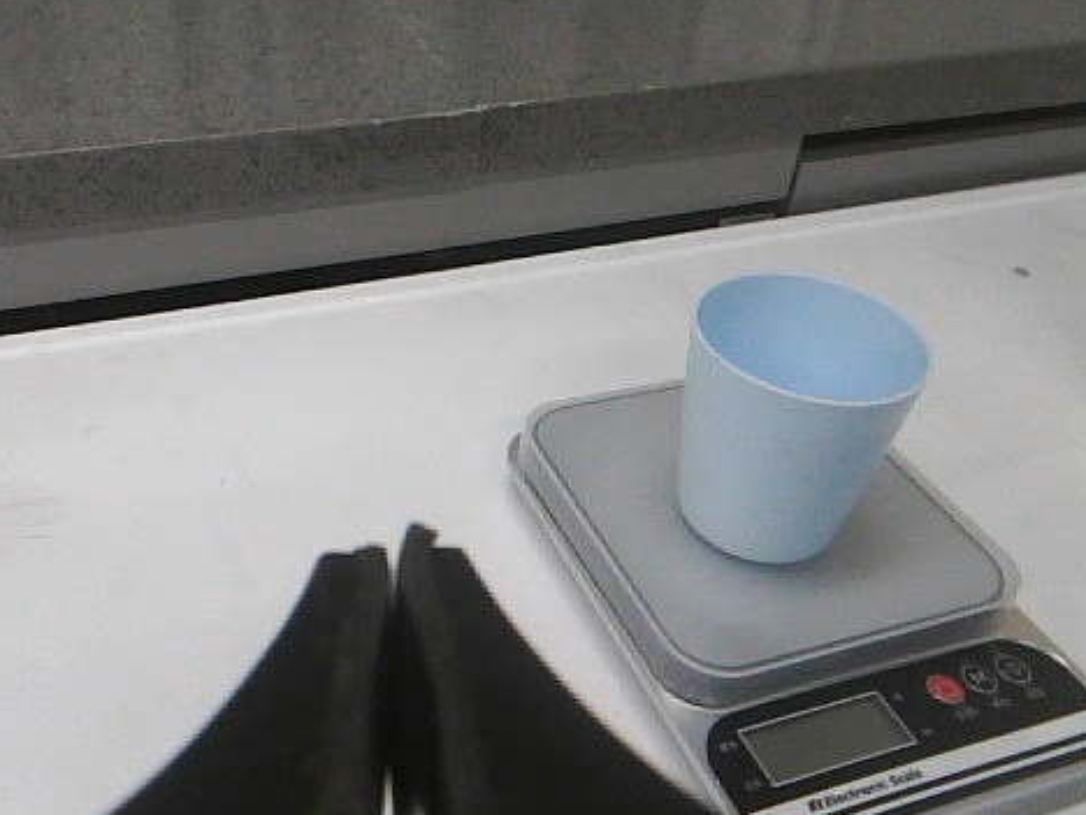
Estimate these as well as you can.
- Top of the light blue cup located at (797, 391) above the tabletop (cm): 11.7
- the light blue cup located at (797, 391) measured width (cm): 6.9
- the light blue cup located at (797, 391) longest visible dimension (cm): 10.3
